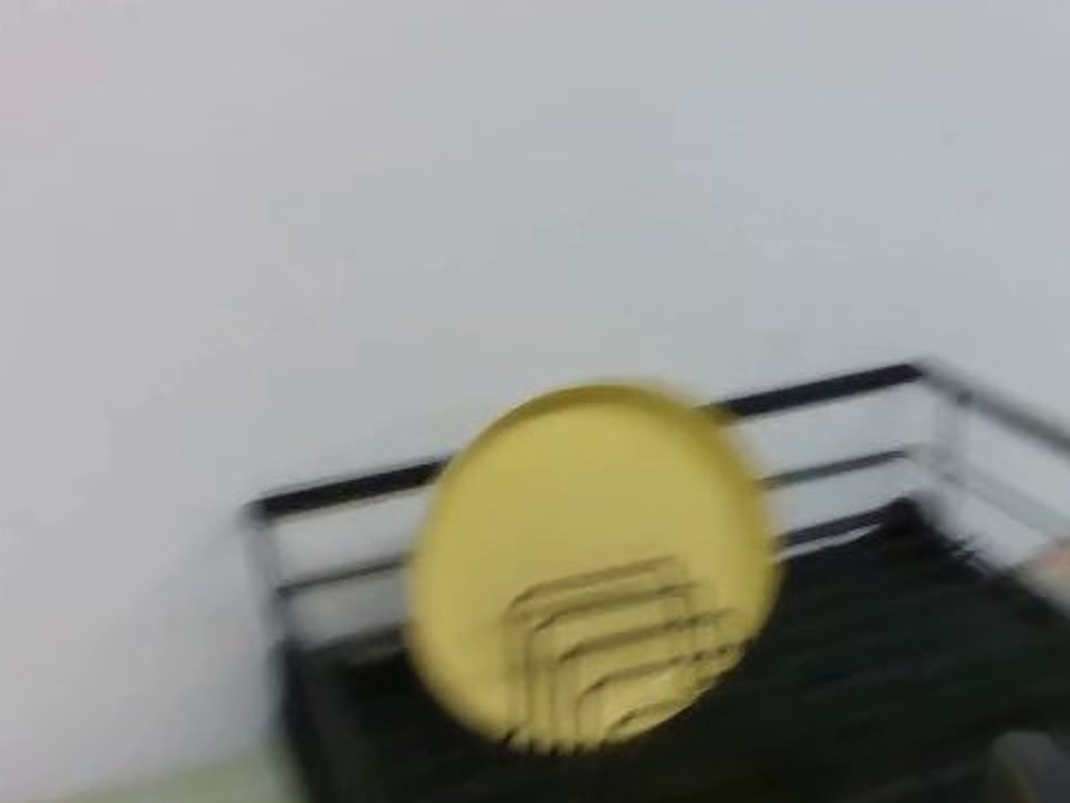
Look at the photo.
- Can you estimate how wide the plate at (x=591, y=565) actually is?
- 19.6 centimeters
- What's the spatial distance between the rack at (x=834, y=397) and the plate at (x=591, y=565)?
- 23.9 centimeters
